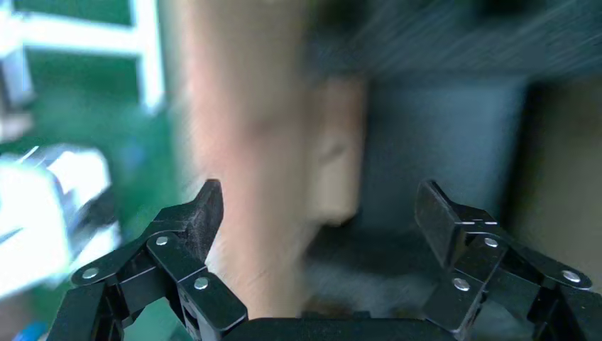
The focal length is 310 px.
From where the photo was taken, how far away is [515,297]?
0.331 ft

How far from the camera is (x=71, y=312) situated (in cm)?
7.9

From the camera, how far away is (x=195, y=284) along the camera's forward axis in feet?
0.286

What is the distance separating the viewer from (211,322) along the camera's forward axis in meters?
0.075

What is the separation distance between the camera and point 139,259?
0.106m

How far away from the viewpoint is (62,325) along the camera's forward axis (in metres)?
0.075

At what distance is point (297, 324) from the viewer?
0.073 m

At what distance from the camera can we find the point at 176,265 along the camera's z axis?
0.096 meters
